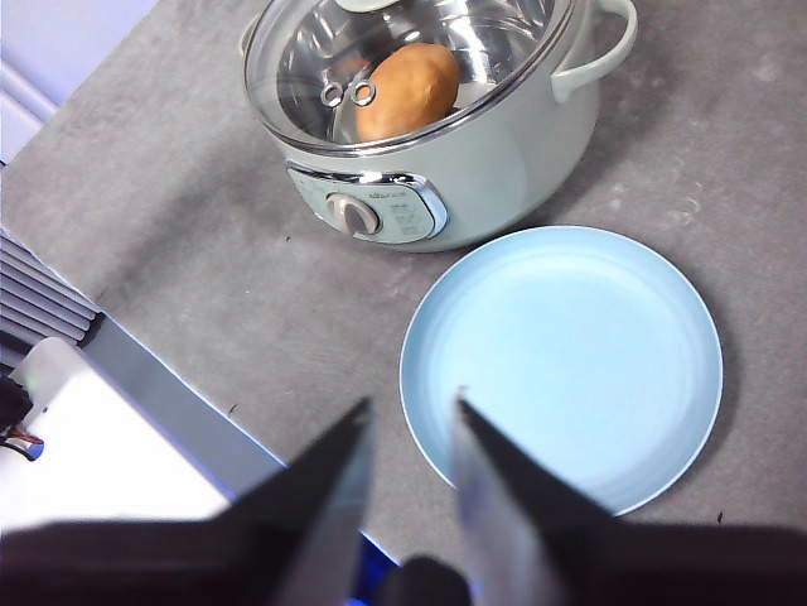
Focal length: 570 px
When laying out callouts, which side of the lid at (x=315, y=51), right or left, is nearer the gripper?
right
If someone wants to set a spoon beside the lid on the same side as the gripper, which side, left or right, in the camera's view should they use?
right
